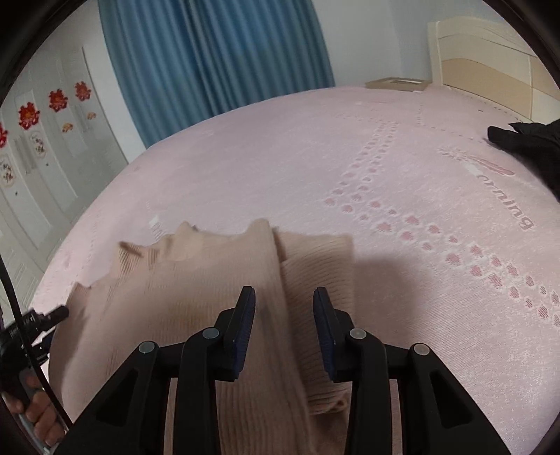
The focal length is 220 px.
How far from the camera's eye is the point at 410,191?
9.14 inches

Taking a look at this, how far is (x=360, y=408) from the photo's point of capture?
4.3cm

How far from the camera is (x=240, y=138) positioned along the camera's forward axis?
1.822ft

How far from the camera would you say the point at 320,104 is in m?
0.688

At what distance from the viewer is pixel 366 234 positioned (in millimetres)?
202

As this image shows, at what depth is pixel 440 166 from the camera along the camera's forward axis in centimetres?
25.8

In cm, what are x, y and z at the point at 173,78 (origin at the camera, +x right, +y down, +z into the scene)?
(-95.2, -137.4, 130.5)

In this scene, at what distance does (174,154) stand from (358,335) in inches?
32.12

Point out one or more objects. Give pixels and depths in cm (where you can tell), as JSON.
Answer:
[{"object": "black garment", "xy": [525, 144]}, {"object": "bedspread", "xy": [315, 158], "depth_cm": 34.9}, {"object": "cream headboard", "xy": [490, 56]}]

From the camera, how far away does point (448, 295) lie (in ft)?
0.434

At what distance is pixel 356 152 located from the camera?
0.336m

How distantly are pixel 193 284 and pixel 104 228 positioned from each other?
0.432m

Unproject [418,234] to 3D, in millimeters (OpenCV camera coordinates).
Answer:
(133, -3, 184)

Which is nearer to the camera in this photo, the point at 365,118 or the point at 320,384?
the point at 320,384

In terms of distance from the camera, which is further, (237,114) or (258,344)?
(237,114)

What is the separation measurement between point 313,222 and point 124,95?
226.7 cm

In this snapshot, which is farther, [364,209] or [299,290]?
[364,209]

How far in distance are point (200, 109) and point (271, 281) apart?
1.942m
